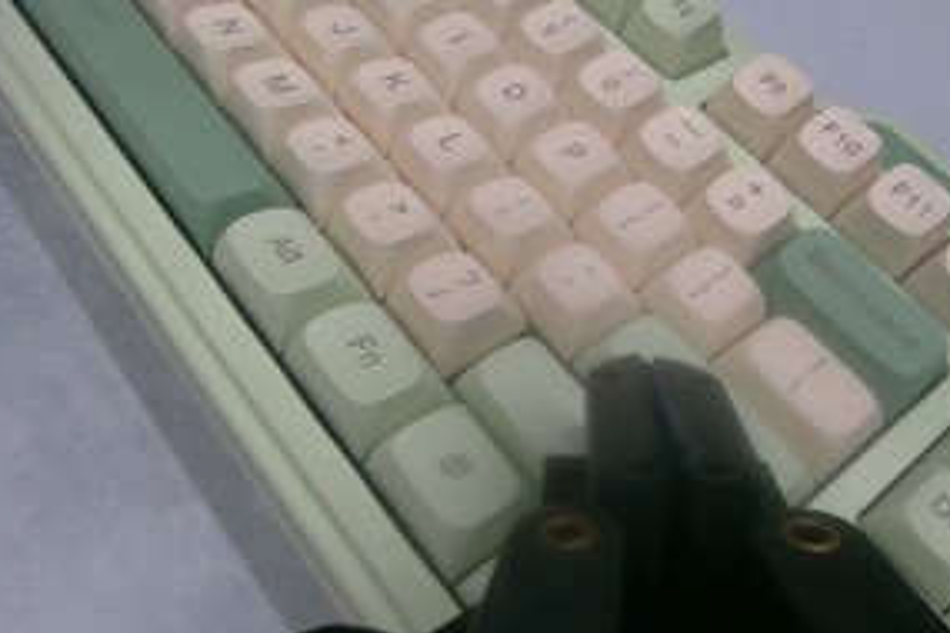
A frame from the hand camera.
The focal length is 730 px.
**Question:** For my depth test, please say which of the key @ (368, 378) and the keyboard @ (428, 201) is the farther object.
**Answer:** The keyboard.

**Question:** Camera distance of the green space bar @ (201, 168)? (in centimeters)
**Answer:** 12.3 cm.

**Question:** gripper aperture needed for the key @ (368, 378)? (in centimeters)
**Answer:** 1.7 cm.

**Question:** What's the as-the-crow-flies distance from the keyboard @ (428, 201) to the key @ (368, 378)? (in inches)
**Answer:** 1.6 in.

